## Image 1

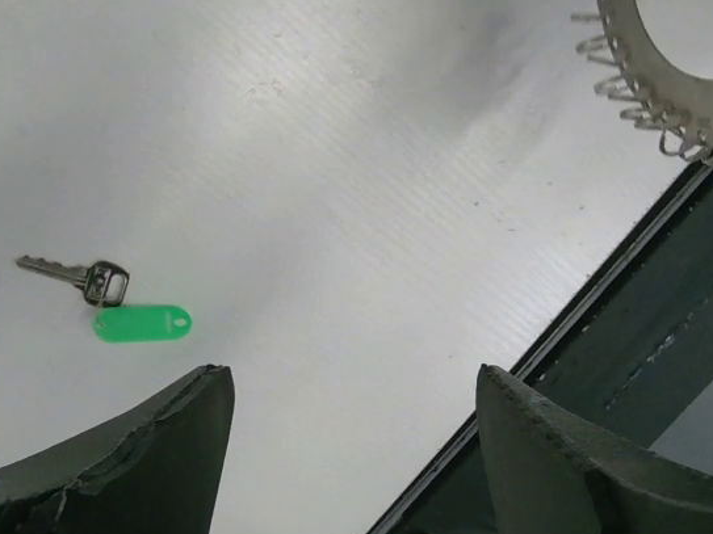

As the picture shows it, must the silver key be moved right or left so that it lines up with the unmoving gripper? Right
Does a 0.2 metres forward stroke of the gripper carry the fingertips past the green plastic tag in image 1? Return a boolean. True
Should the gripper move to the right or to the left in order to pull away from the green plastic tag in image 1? Right
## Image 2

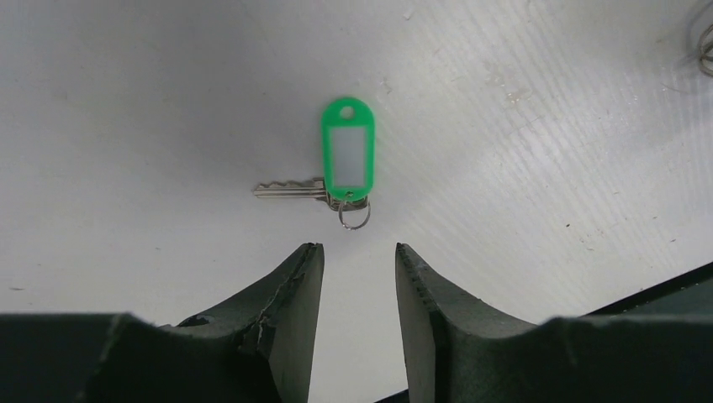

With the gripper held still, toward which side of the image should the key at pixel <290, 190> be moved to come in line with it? Right
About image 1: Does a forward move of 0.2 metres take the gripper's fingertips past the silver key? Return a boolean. True
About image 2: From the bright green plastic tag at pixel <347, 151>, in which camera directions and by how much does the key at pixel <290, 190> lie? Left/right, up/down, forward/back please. Left 0.027 metres, then down 0.016 metres, then forward 0.013 metres
